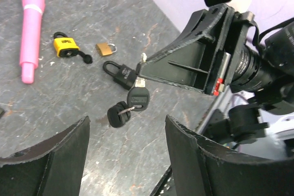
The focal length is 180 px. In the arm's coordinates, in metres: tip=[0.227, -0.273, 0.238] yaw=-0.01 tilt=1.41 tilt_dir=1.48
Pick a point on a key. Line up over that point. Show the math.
Key: pixel (139, 98)
Going straight down, the gripper lands at: (75, 162)
Gap right in the image ≈ 0.025 m
Gap up in the image ≈ 0.041 m
Image right, in the arm's axes = (cos(yaw), sin(yaw)) = (cos(-0.01), sin(-0.01)) = (1.000, -0.010)
Image up, in the arm's axes = (-sin(yaw), cos(yaw)) = (0.010, 1.000)
Move = gap right × image right + gap up × image up = 0.025 × (1.000, -0.010) + 0.041 × (0.010, 1.000) = (0.025, 0.041) m
Goal = tip + move = (0.227, -0.273) + (0.025, 0.041) = (0.252, -0.232) m
Length of the move = √(0.025² + 0.041²) = 0.048 m
Lined up already (within 0.02 m)? 0.048 ≥ 0.02, so no
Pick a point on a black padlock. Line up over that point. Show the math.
Black padlock: pixel (122, 73)
Going straight down, the gripper lands at: (75, 162)
Gap right in the image ≈ 0.076 m
Gap up in the image ≈ 0.208 m
Image right, in the arm's axes = (cos(yaw), sin(yaw)) = (cos(-0.01), sin(-0.01)) = (1.000, -0.010)
Image up, in the arm's axes = (-sin(yaw), cos(yaw)) = (0.010, 1.000)
Move = gap right × image right + gap up × image up = 0.076 × (1.000, -0.010) + 0.208 × (0.010, 1.000) = (0.078, 0.207) m
Goal = tip + move = (0.227, -0.273) + (0.078, 0.207) = (0.305, -0.066) m
Length of the move = √(0.078² + 0.207²) = 0.221 m
Lined up already (within 0.02 m)? 0.221 ≥ 0.02, so no
